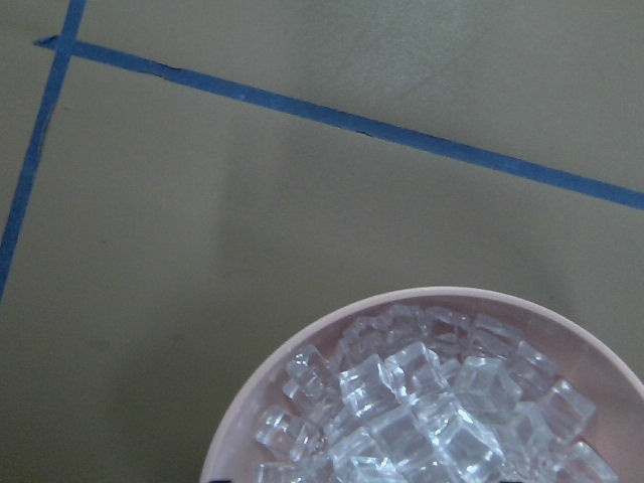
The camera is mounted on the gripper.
Find the distance between the ice at <484, 386> and the camera.
a: 8.9 inches
b: 15.2 inches
a
I'm about to grab the ice at <484, 386>. How wide is it?
a: 2.1 inches
b: 4.3 inches
c: 0.5 inches
d: 1.0 inches
d
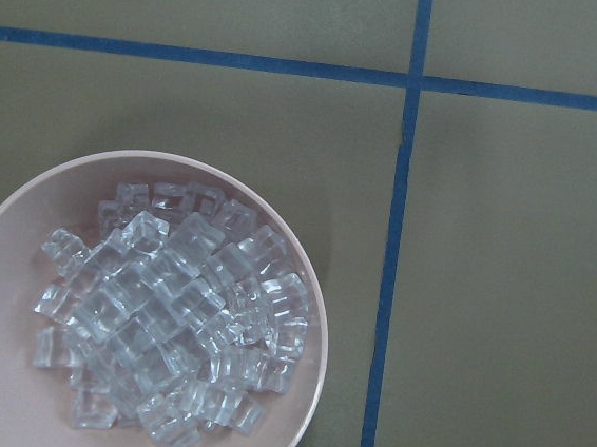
Find the distance between the ice at <94, 411> and the camera.
a: 6.5 inches
b: 12.4 inches
b
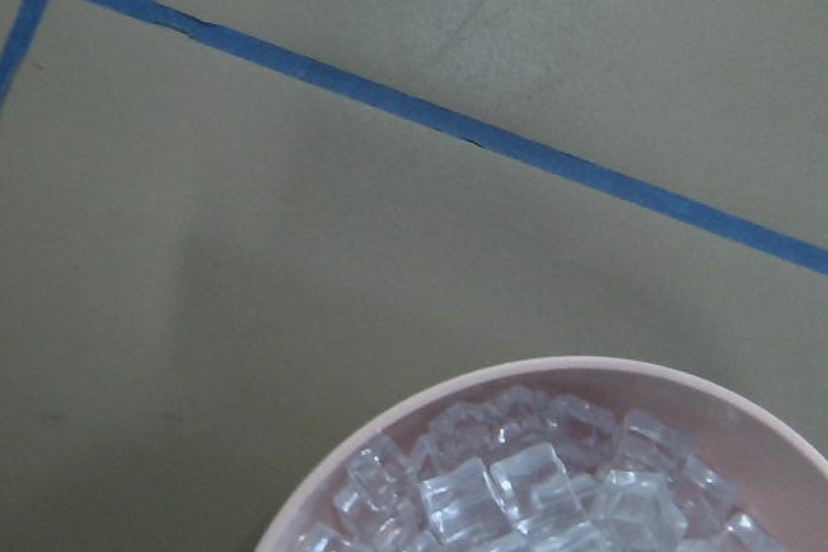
Find the distance between the ice at <466, 514> and the camera.
a: 2.1 inches
b: 1.0 inches
c: 4.4 inches
d: 9.4 inches
d
